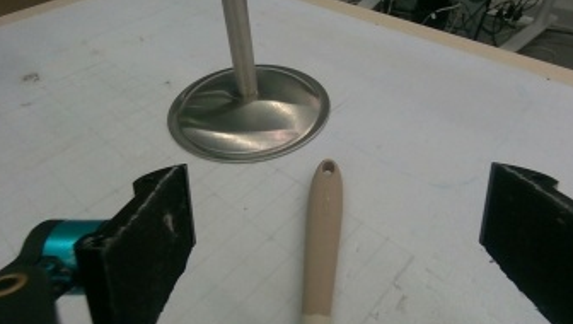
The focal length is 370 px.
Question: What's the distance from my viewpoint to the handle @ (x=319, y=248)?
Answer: 0.218 m

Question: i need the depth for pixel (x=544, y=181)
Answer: 0.080 m

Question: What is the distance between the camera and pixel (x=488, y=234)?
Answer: 0.093 m

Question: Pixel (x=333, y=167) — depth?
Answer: 0.266 m

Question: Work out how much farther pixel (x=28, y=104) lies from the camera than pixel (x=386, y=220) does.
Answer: 0.127 m

